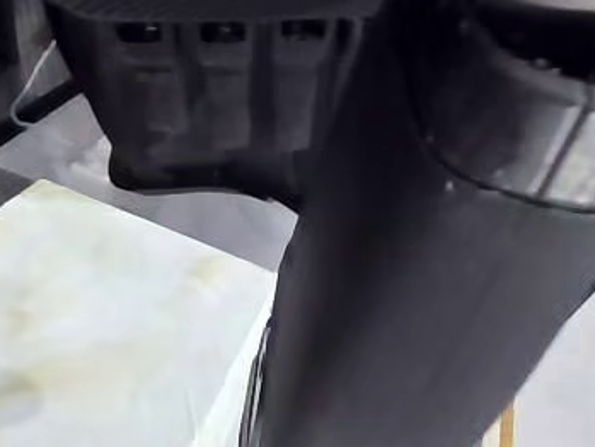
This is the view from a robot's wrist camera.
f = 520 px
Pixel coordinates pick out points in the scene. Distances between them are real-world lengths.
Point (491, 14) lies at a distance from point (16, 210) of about 28 centimeters.
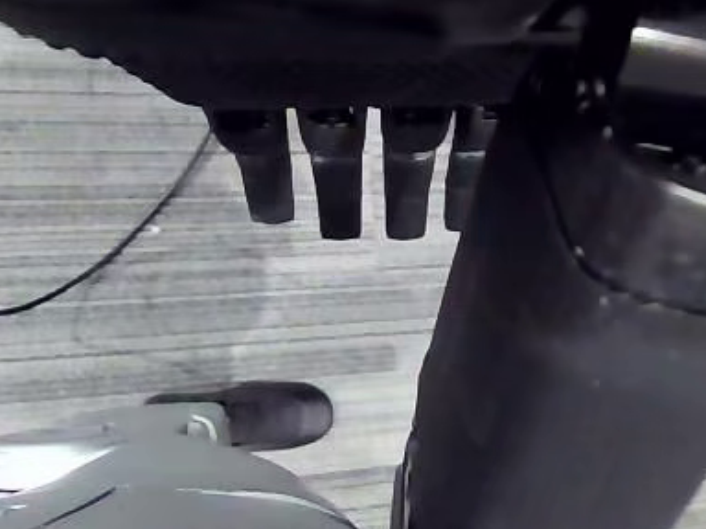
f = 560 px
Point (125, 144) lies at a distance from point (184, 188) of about 8 centimeters.
